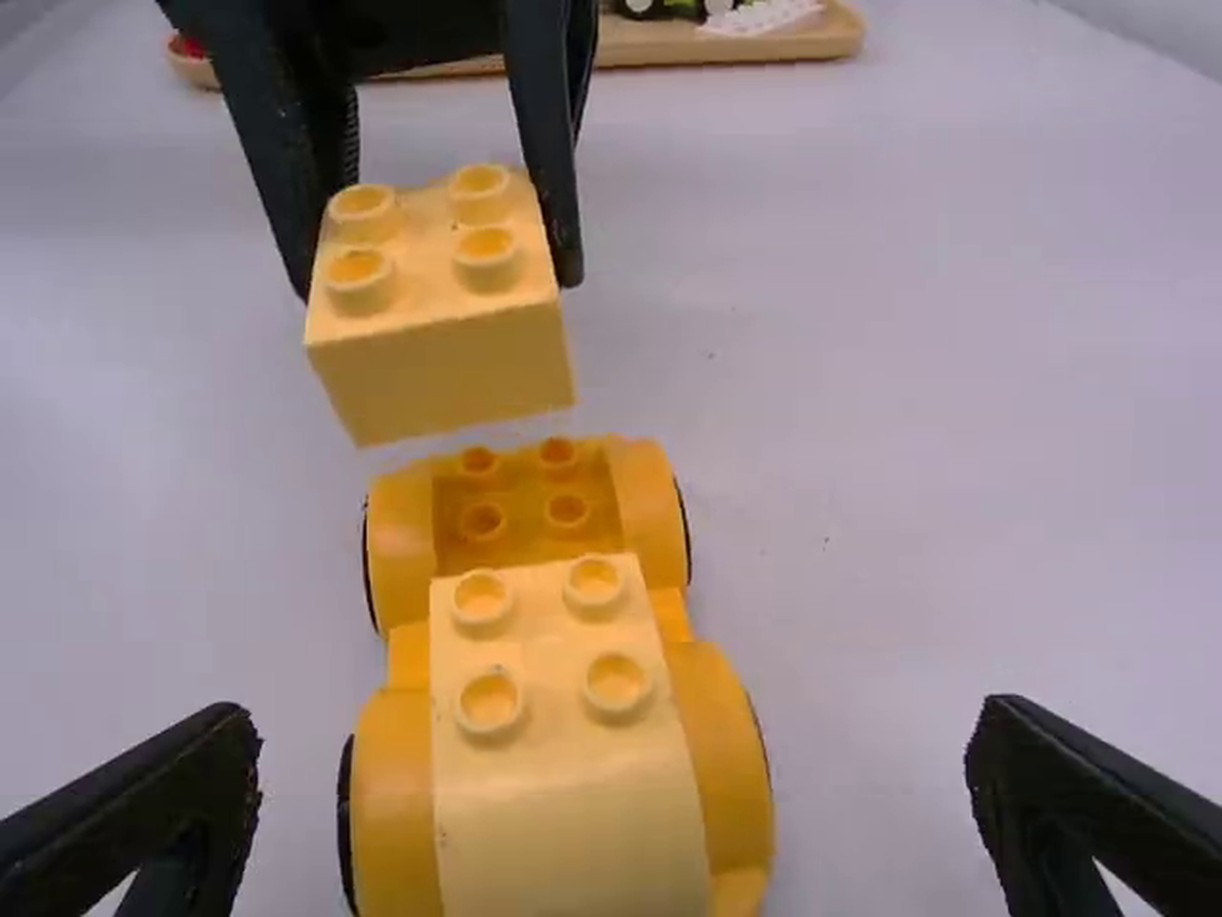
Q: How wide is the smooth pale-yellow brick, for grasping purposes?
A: 0.031 m.
